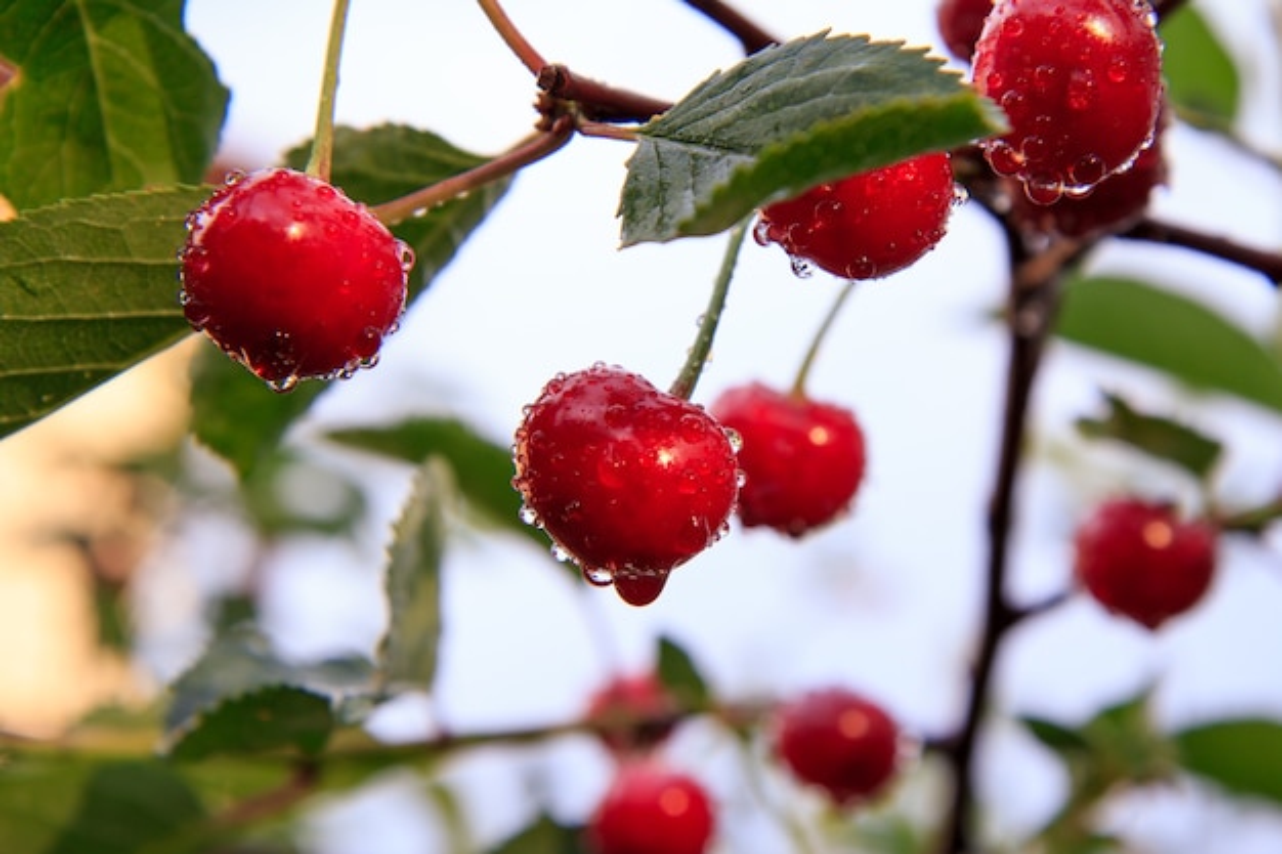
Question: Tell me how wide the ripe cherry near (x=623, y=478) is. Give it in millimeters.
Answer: 20 mm

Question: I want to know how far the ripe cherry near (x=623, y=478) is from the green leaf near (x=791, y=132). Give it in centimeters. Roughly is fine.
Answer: 4 cm

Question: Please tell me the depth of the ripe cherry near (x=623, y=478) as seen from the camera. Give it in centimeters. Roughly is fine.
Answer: 20 cm

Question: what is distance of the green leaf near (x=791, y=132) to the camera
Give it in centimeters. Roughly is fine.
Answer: 18 cm

